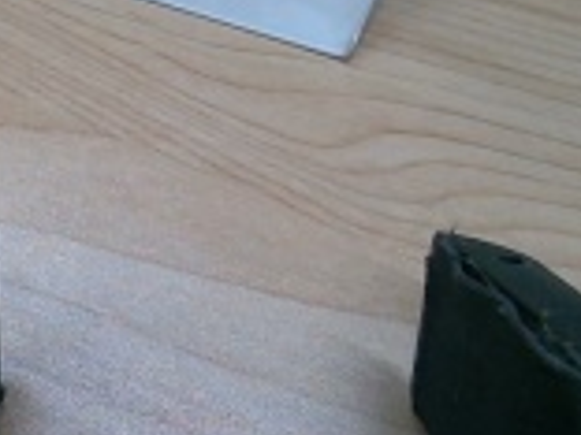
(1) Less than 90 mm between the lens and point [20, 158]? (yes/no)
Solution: no
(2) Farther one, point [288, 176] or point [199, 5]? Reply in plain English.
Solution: Point [199, 5] is the farther one.
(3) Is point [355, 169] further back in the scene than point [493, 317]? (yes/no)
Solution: yes
